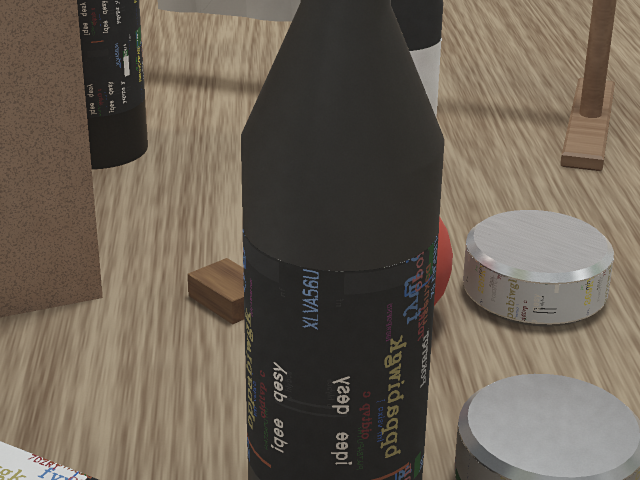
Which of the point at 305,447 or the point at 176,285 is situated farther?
the point at 176,285

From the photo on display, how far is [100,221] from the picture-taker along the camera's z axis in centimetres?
78.8

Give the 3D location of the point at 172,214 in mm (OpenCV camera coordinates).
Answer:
(-98, -17, 798)

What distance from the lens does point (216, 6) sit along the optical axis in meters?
0.99

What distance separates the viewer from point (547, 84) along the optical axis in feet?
3.34

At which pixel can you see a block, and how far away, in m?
(219, 289), 0.683 m

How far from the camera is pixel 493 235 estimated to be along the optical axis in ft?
2.31

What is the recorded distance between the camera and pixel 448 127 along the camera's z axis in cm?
93.3

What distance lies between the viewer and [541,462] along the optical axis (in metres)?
0.52

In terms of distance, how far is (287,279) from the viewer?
1.446 ft

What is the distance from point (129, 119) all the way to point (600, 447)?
45.3 centimetres

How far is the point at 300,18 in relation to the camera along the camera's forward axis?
42.0 centimetres

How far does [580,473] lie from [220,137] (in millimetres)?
474

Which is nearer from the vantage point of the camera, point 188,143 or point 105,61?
point 105,61

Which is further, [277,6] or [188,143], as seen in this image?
[277,6]

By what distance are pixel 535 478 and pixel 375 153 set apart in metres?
0.18

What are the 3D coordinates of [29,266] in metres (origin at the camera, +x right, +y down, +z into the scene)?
(-0.163, 0.015, 0.676)

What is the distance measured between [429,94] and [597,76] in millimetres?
198
